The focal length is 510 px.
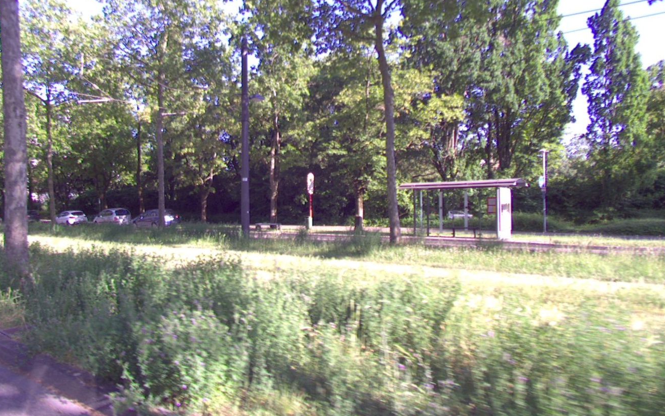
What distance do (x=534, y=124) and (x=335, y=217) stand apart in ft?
51.1

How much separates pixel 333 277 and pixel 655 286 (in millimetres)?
5539

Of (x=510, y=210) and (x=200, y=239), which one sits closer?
(x=200, y=239)

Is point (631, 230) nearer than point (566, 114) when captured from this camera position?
Yes

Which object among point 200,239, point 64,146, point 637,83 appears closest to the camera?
point 200,239

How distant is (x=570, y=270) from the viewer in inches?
424

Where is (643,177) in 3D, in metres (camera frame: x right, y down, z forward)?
(17.85, -1.72, 30.37)

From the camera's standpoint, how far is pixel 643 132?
1167 inches

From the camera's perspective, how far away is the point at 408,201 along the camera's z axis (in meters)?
34.8

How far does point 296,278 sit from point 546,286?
14.3 ft

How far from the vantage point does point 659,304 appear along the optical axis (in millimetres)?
7010

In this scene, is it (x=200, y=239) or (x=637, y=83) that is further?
(x=637, y=83)

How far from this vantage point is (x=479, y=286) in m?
8.60

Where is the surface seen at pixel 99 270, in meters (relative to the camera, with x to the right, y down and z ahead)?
(-3.61, 0.94, 7.61)

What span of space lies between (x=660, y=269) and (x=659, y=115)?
3247cm

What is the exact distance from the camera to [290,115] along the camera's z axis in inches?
1412

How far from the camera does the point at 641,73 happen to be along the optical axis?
2960cm

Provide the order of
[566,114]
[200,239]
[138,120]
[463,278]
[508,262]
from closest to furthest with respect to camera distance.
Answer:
1. [463,278]
2. [508,262]
3. [200,239]
4. [566,114]
5. [138,120]

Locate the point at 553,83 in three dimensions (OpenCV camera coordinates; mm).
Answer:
(13534, -7407, 31988)

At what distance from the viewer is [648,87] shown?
30.2 metres

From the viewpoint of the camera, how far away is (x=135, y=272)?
785 centimetres

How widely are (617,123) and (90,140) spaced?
128 feet

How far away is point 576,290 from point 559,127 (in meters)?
27.8
